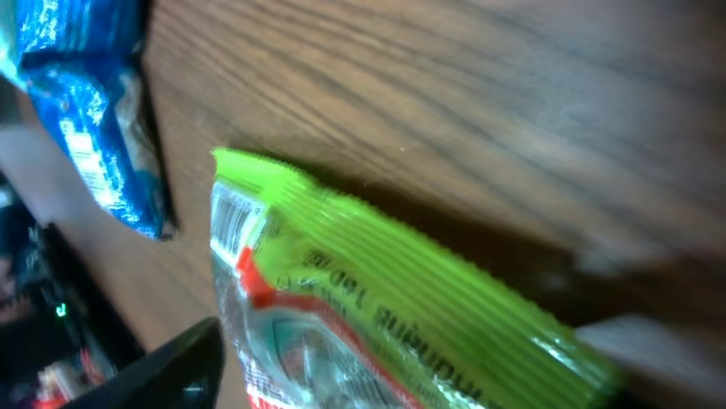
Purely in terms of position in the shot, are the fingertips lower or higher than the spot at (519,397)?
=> Higher
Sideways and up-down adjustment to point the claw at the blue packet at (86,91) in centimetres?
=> Left: 12.4 centimetres / up: 4.9 centimetres
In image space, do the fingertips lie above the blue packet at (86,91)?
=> No
